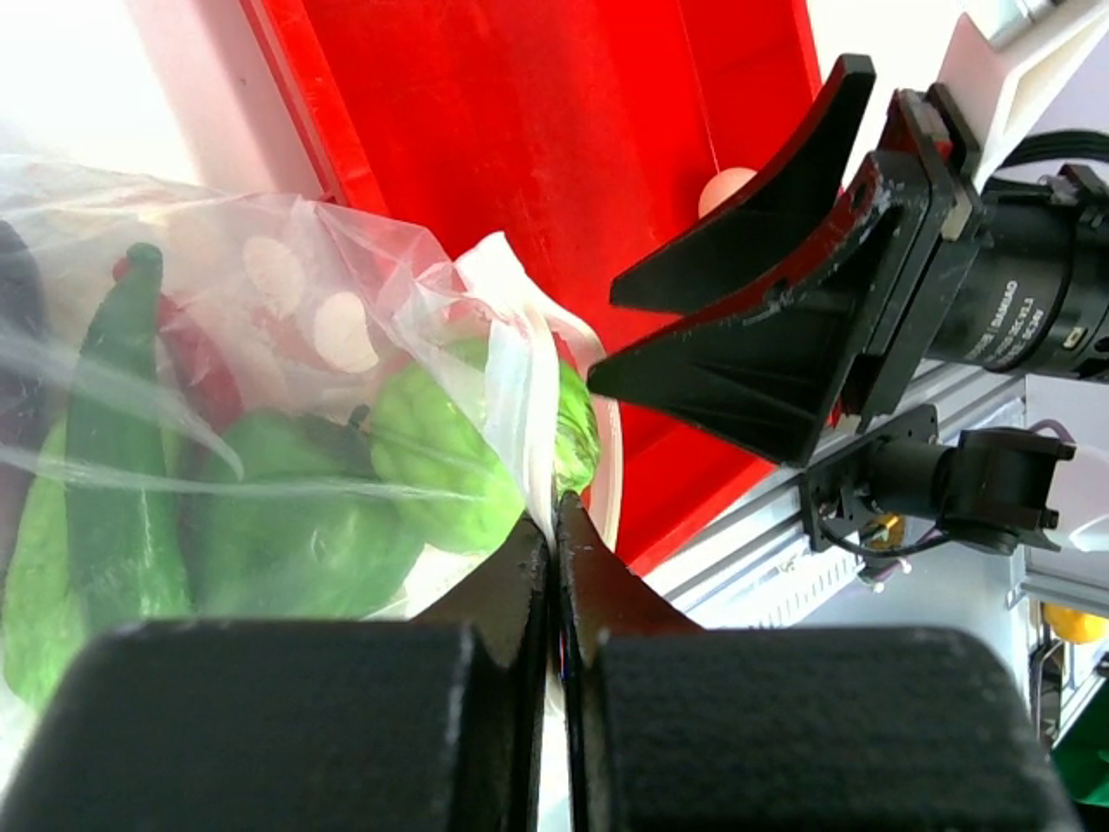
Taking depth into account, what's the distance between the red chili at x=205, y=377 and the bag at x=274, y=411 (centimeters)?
2.8 cm
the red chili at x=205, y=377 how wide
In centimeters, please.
1.7 cm
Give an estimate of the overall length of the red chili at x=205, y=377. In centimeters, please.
5.5 cm
